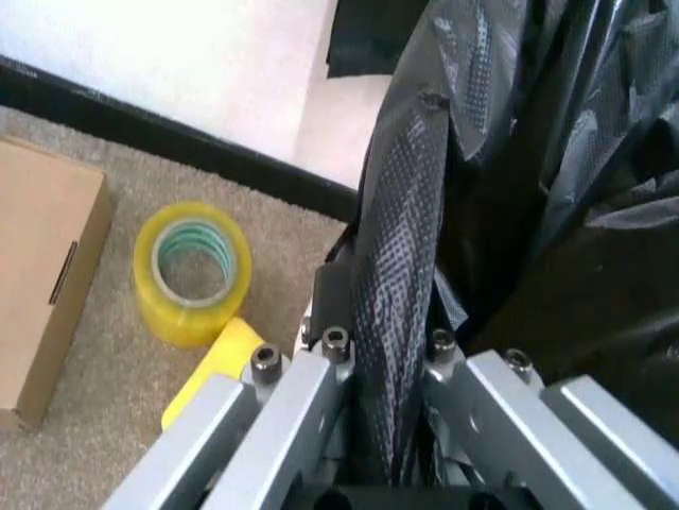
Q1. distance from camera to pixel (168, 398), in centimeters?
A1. 34.6 centimeters.

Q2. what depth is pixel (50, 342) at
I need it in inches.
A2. 11.4 inches.

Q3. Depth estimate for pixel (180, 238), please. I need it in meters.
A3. 0.393 meters.

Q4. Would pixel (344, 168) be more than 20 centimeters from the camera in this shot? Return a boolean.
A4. True

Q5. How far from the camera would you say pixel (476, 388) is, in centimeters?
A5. 7.5 centimeters.

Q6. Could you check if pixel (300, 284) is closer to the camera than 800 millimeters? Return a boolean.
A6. True

